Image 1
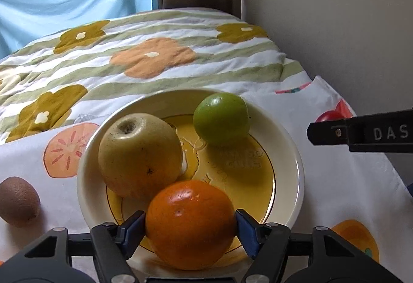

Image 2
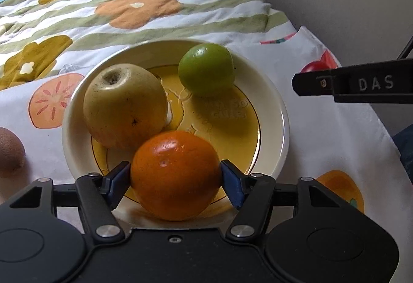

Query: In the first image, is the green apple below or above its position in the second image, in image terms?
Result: below
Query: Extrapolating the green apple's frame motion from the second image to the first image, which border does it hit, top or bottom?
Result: bottom
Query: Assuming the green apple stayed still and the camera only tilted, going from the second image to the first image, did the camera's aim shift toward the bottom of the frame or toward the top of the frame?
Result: toward the top of the frame
